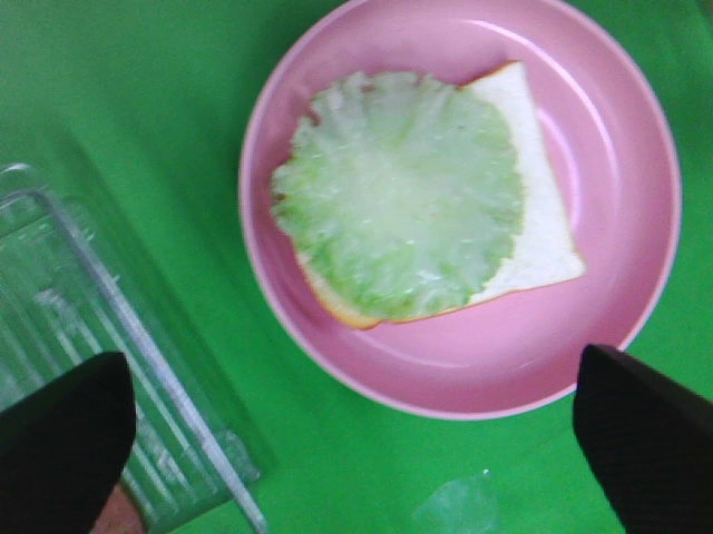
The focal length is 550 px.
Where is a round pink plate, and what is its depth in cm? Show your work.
Location: (496, 358)
Edge pixels: (241, 209), (680, 209)
Apparent size = 680 - 241 = 439 px
Actual size: about 20.9 cm
Distance from the camera = focal length * actual size / apparent size = 550 * 20.9 / 439 = 26.2 cm
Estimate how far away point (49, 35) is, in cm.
25.8
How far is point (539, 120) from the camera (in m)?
0.280
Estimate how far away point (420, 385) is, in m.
0.273
